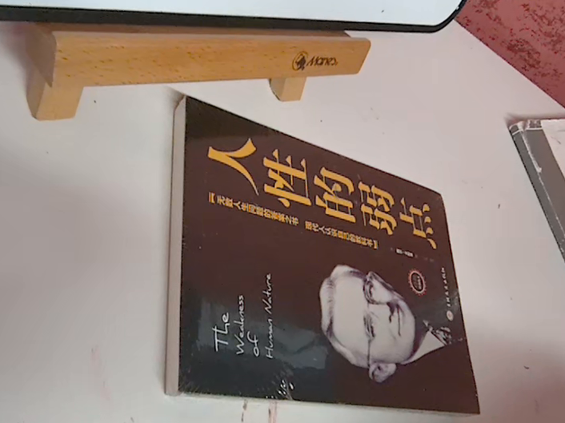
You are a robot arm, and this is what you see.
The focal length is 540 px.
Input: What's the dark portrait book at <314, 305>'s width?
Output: The real-world width of the dark portrait book at <314, 305> is close to 144 millimetres.
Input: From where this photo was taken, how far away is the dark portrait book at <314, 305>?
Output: The depth of the dark portrait book at <314, 305> is 290 millimetres.
